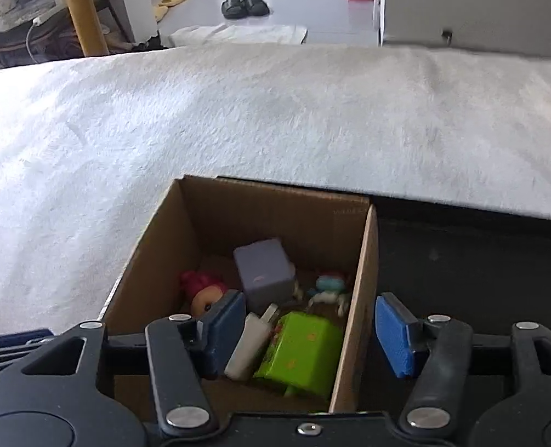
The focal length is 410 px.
* **sensor-to-surface at 138,3 distance:** 1589 mm
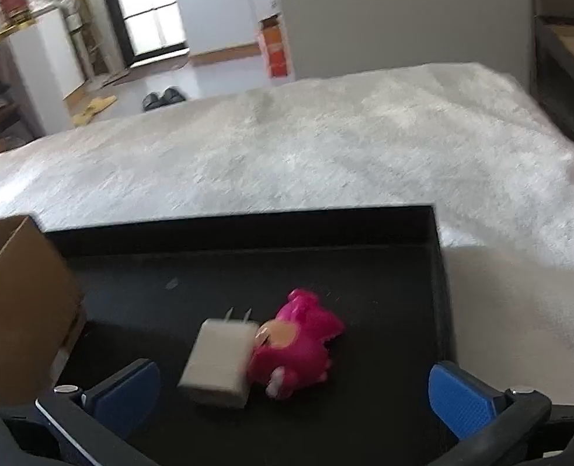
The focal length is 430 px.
* **sensor-to-surface at 199,315 distance:** 280 mm
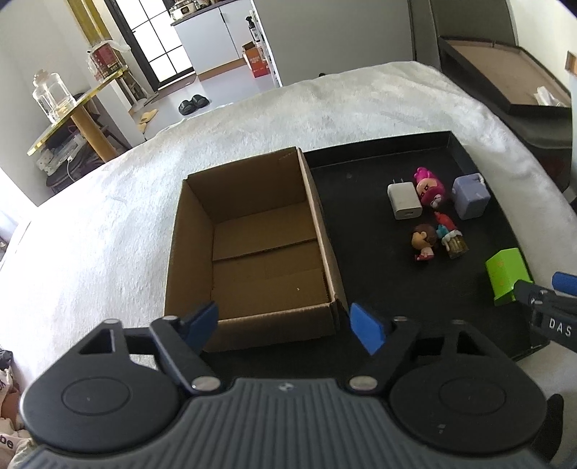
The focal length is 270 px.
* **sensor-to-surface at 67,220 distance:** 616 mm
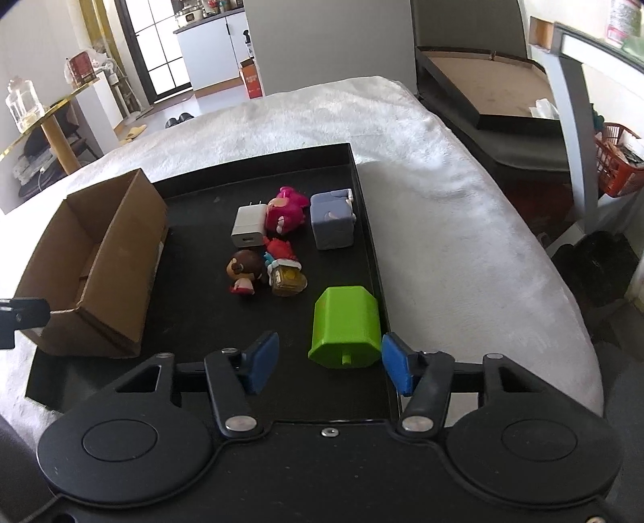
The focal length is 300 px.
* **sensor-to-surface at 262,222 distance:** 311 mm
